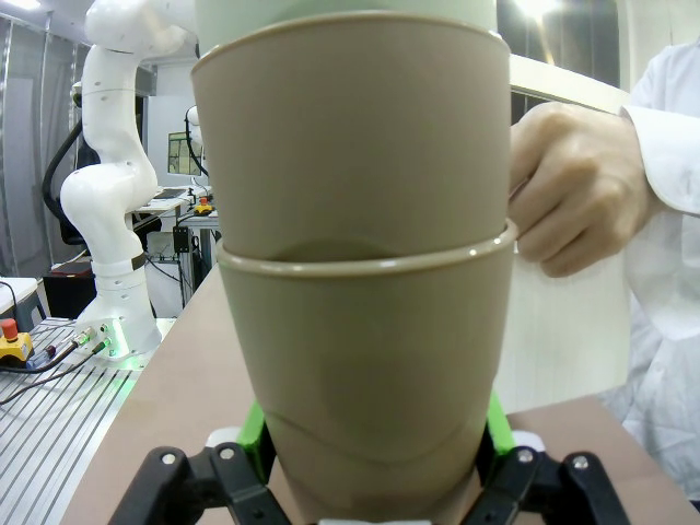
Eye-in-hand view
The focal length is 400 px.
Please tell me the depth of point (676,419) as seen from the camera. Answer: About 39.9 cm.
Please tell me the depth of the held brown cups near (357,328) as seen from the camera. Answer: About 7.1 cm.
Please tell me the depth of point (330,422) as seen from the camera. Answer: About 8.3 cm.
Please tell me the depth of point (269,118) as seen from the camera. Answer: About 6.1 cm.
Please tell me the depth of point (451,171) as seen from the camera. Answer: About 6.4 cm.
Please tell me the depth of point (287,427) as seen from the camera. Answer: About 9.0 cm.
